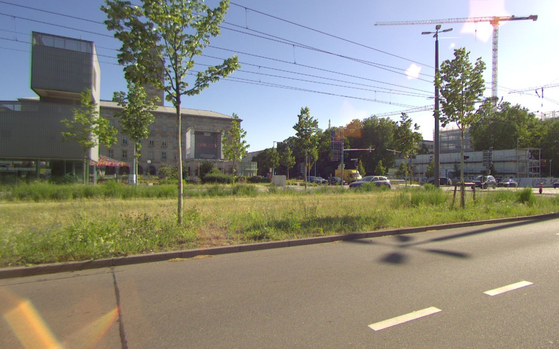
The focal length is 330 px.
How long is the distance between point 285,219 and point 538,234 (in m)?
6.11

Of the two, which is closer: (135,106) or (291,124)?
(135,106)

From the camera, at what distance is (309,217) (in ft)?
28.3

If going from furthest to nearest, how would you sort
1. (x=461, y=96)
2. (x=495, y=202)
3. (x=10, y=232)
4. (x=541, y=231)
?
(x=461, y=96) > (x=495, y=202) > (x=541, y=231) > (x=10, y=232)

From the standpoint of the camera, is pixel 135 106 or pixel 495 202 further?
pixel 135 106

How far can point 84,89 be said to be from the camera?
32.3m

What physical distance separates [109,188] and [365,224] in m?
11.7

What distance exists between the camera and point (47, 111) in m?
31.2

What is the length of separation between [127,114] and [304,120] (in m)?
10.3

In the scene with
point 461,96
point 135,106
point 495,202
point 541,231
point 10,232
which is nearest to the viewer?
point 10,232

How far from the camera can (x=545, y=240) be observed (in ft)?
23.5

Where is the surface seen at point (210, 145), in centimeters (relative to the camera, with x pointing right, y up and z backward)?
(-1100, 445, -5381)

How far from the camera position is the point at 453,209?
10.6m

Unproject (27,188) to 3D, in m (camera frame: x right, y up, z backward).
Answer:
(-9.88, -0.52, -13.68)

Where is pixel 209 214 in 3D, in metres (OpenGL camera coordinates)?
(-1.78, -0.98, -8.66)

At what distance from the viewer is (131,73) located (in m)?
6.98

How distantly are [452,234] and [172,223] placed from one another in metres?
6.29

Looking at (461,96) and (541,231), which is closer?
(541,231)

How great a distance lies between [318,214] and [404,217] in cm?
244

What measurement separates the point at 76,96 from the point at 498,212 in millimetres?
38197

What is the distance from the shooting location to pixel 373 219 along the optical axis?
28.4ft

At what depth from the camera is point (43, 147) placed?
31.1 metres

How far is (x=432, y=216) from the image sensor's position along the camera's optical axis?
30.7 ft
